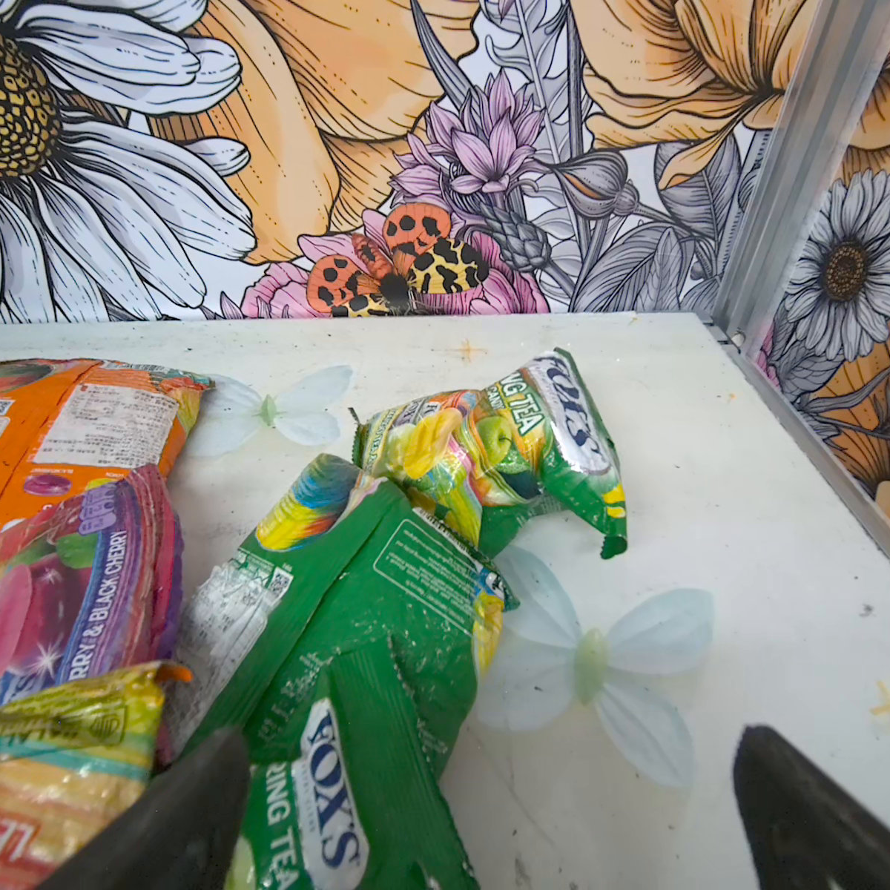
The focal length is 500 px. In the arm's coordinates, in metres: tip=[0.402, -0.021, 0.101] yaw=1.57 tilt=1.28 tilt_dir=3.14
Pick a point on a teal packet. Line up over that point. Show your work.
Teal packet: at (350, 569)
Spot straight below the gripper: (478, 873)
Offset right in the picture ≈ -0.045 m
Offset up in the picture ≈ 0.069 m
Picture right, in the arm's axes = (cos(yaw), sin(yaw)) = (cos(1.57), sin(1.57)) = (0.001, 1.000)
Picture up, in the arm's axes = (-sin(yaw), cos(yaw)) = (-1.000, 0.001)
Move = offset right · picture right + offset up · picture up = -0.045 · (0.001, 1.000) + 0.069 · (-1.000, 0.001) = (-0.069, -0.045) m
New position = tip + move = (0.402, -0.021) + (-0.069, -0.045) = (0.333, -0.066) m
Length of the move = √((-0.069)² + (-0.045)²) = 0.082 m
Lined up before moving (within 0.02 m)? 0.082 ≥ 0.02, so no
